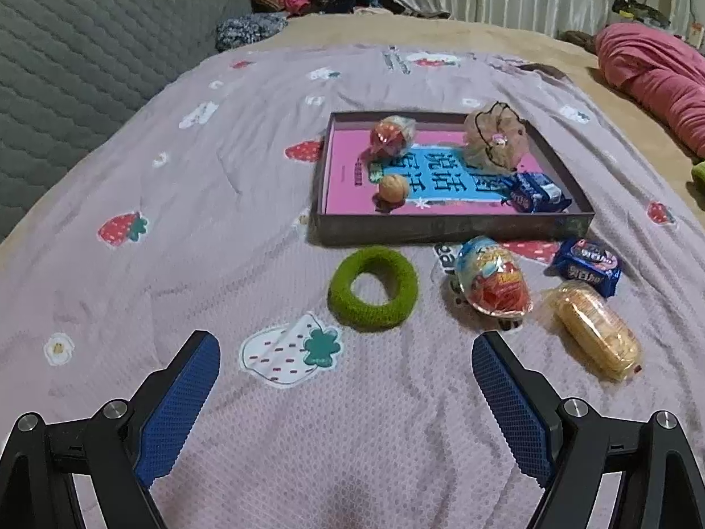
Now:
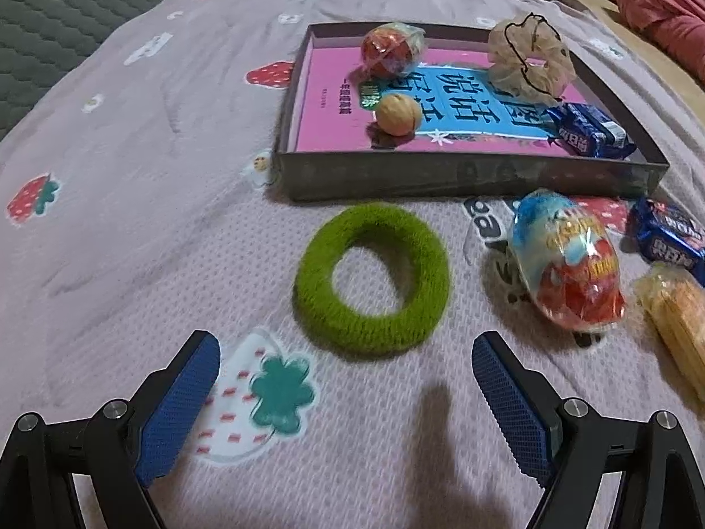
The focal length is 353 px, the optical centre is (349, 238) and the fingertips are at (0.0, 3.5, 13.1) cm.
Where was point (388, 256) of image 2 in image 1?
[384, 276]
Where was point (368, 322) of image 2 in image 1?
[371, 308]
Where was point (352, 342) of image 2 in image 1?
[362, 319]
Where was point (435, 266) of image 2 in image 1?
[410, 280]
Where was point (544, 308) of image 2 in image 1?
[472, 303]
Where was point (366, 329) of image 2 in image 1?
[370, 311]
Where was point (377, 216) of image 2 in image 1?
[377, 253]
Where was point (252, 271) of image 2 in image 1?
[302, 283]
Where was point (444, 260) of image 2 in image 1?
[415, 277]
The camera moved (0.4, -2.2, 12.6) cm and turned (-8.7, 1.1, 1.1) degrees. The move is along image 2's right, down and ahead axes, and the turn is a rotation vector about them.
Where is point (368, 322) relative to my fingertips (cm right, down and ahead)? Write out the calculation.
Match in image 1: (371, 308)
Lens distortion: small
Without the rotation = (371, 308) rotated by (8.7, -1.1, -1.1) degrees = (365, 253)
Shift in y = 253 - 322 = -69 px
Pixels from centre = 253 - 238 = 15 px
Depth = (focal length * move down - pixels from centre * move ahead) / shift = (353 * (-2.2) - 15 * 12.6) / (-69) = (-776.6 - 189) / (-69) = -965.6 / (-69) = 14.0 cm
Right of the camera = (x - centre x) * depth / focal length = (368 - 349) * 14.0 / 353 = 0.8 cm
Down from the camera = (y - centre y) * depth / focal length = (322 - 238) * 14.0 / 353 = 3.3 cm
From the fingertips = (right, down, depth) - fingertips = (0.8, 3.3, 14.0) - (0.0, 3.5, 13.1) = (0.8, -0.2, 0.9) cm
Between the fingers? maybe
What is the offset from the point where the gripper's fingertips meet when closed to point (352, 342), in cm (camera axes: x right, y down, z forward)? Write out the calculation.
Match in image 1: (362, 319)
Lens distortion: small
Without the rotation = (362, 319) rotated by (8.7, -1.1, -1.1) degrees = (356, 264)
Shift in y = 264 - 342 = -78 px
Pixels from centre = 264 - 238 = 26 px
Depth = (focal length * move down - pixels from centre * move ahead) / shift = (353 * (-2.2) - 26 * 12.6) / (-78) = (-776.6 - 327.6) / (-78) = -1104.2 / (-78) = 14.2 cm
Right of the camera = (x - centre x) * depth / focal length = (352 - 349) * 14.2 / 353 = 0.1 cm
Down from the camera = (y - centre y) * depth / focal length = (342 - 238) * 14.2 / 353 = 4.2 cm
From the fingertips = (right, down, depth) - fingertips = (0.1, 4.2, 14.2) - (0.0, 3.5, 13.1) = (0.1, 0.7, 1.1) cm
Between the fingers? maybe
